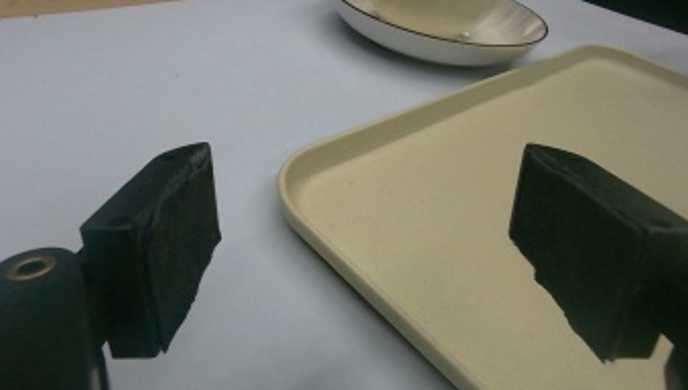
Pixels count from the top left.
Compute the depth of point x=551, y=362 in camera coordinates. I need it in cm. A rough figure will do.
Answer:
15 cm
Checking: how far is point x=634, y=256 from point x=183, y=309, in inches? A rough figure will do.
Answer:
3 in
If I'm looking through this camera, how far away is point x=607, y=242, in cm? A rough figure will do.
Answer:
8 cm
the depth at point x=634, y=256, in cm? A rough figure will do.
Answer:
7 cm
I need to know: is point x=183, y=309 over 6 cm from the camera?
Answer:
yes
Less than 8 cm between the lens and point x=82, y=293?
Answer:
yes
